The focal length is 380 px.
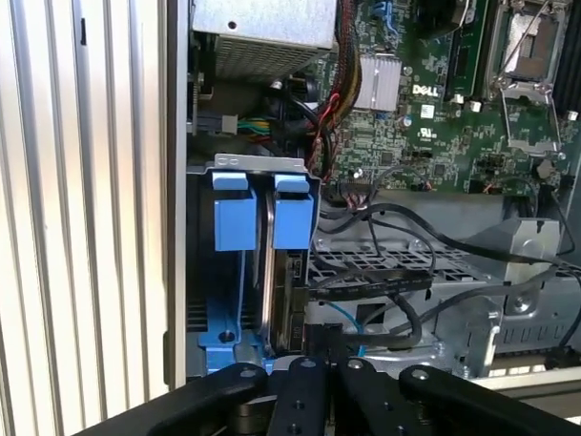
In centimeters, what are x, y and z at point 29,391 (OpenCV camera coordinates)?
(-22.9, 15.2, 32.5)

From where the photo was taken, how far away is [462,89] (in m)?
0.332

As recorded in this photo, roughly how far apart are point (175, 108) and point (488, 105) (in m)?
0.325

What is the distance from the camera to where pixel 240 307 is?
0.800ft

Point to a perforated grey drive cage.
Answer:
[386, 264]

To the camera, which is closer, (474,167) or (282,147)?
(282,147)

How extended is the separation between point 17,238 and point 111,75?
150 mm

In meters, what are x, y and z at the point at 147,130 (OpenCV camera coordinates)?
(-0.119, -0.073, 0.316)

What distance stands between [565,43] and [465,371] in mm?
335

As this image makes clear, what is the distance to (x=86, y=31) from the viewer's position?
289 millimetres

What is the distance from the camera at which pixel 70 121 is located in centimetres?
29.6

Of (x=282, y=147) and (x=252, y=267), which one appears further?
(x=282, y=147)

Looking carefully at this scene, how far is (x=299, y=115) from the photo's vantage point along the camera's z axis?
275 mm

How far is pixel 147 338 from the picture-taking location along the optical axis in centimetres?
34.6

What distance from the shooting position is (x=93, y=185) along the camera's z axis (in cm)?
31.0

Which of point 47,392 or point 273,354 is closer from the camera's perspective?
point 273,354

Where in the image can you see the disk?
(281, 278)

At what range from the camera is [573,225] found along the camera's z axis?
1.352 feet

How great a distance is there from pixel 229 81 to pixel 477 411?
270mm
